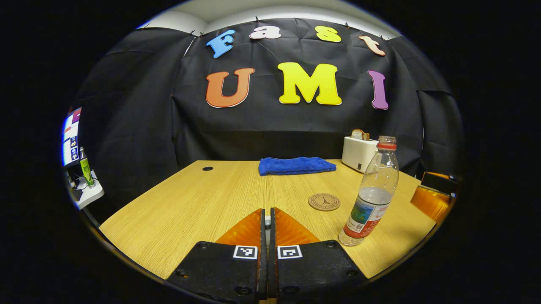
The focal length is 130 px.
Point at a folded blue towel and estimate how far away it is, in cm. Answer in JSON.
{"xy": [297, 165], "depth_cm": 55.9}
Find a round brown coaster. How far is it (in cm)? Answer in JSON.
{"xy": [324, 202], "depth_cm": 32.5}
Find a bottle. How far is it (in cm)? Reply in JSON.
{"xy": [372, 194], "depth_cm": 12.8}
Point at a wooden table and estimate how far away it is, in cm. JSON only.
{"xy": [186, 207], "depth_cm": 28.6}
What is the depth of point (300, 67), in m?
0.612
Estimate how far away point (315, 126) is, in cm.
67.0
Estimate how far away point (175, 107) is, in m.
0.711
